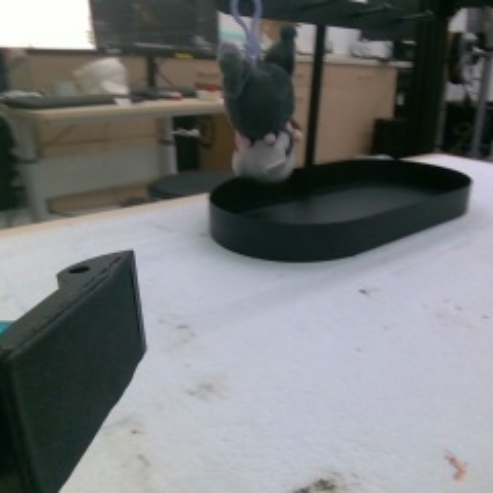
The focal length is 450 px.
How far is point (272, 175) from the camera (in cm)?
41.7
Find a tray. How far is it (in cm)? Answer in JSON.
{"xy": [350, 204], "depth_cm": 47.0}
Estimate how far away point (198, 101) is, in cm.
165.8
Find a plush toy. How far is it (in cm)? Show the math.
Location: (257, 79)
Edges: (227, 106), (295, 103)
Size in pixels = sqrt((295 - 227)^2 + (106 - 103)^2) = 68 px
True size ≈ 5.8 cm
Depth = focal length * true size / size in pixels = 450 * 5.8 / 68 = 38.4 cm
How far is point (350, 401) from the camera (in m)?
0.193
